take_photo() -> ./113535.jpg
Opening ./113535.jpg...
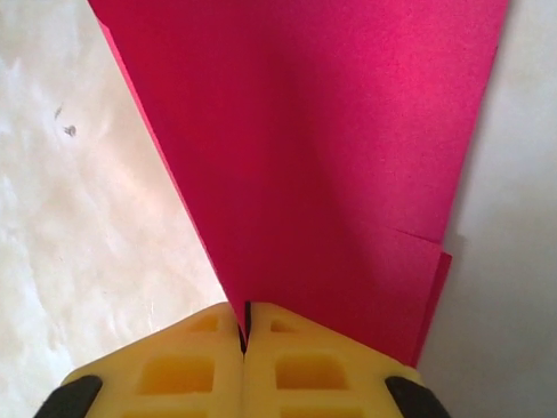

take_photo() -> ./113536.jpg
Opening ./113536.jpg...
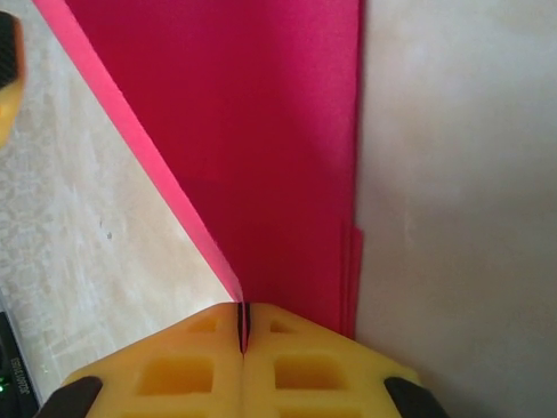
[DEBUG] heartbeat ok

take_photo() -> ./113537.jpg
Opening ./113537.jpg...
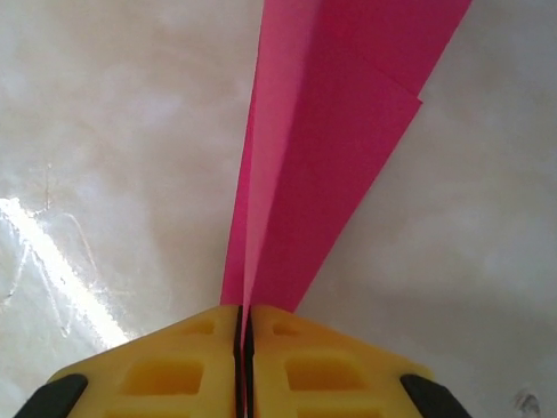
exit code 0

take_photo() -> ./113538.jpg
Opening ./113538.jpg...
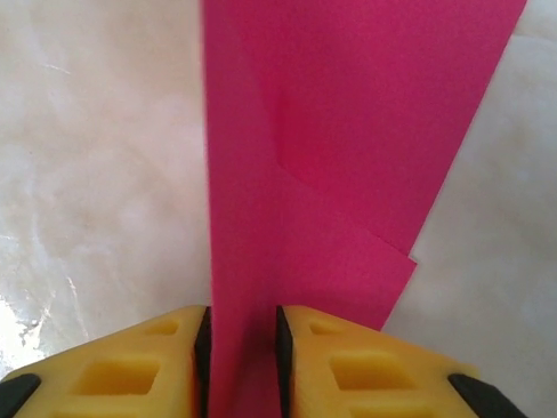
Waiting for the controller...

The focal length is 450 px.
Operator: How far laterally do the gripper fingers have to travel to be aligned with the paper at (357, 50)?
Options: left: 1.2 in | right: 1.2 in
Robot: right: 1.2 in
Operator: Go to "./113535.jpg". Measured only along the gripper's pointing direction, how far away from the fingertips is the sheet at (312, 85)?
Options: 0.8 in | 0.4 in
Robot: 0.8 in
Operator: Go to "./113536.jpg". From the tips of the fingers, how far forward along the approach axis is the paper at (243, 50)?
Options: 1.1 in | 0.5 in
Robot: 0.5 in
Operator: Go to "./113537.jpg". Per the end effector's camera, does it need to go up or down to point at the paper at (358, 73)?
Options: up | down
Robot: up
